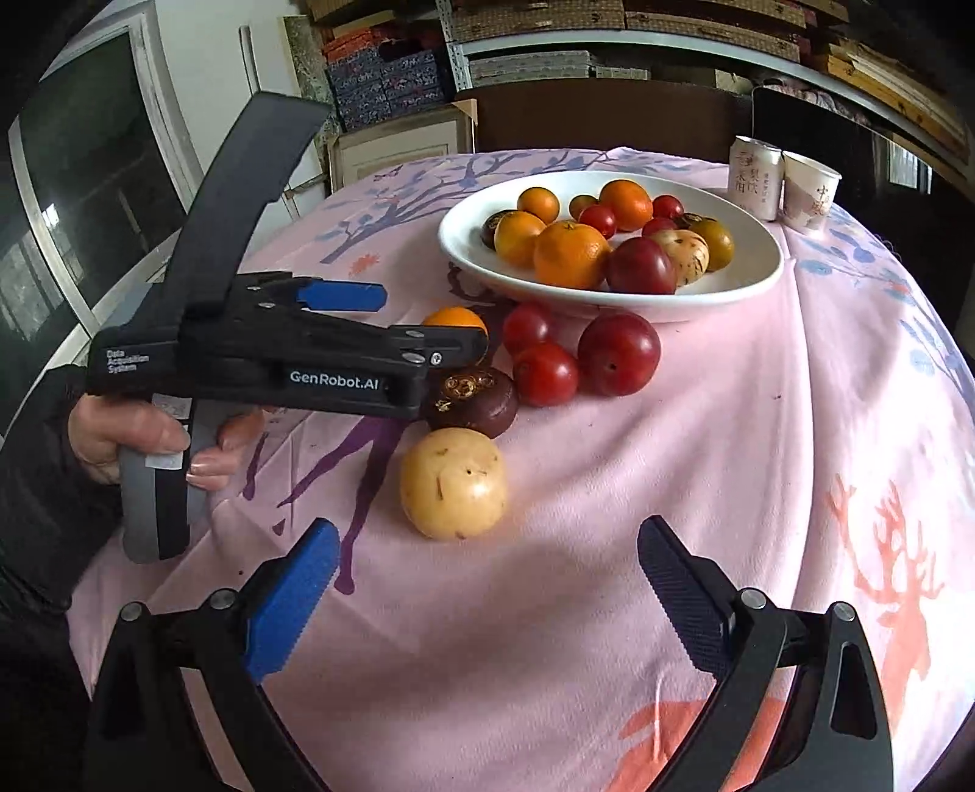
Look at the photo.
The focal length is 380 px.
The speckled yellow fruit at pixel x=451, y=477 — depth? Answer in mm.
124 millimeters

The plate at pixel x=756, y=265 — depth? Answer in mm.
193 millimeters

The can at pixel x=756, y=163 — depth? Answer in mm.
241 millimeters

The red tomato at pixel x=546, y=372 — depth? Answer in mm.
157 millimeters

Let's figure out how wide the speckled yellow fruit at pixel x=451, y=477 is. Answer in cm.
3.8 centimeters

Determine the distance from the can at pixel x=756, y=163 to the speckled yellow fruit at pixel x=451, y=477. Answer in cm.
41.1 centimeters

